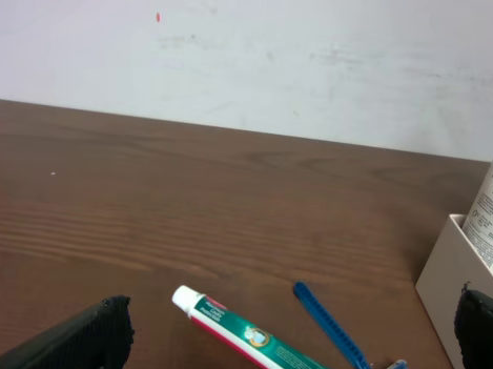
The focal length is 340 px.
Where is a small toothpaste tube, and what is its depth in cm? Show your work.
Position in the image: (286, 363)
Edges: (246, 355), (261, 329)
Span in pixels = sqrt((261 - 246)**2 + (355 - 329)**2) = 30 px
True span ~ 2.1 cm
Distance from the camera = focal length * true span / span in pixels = 340 * 2.1 / 30 = 23.8 cm
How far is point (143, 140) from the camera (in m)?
0.537
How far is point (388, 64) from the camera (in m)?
0.549
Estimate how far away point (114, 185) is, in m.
0.426
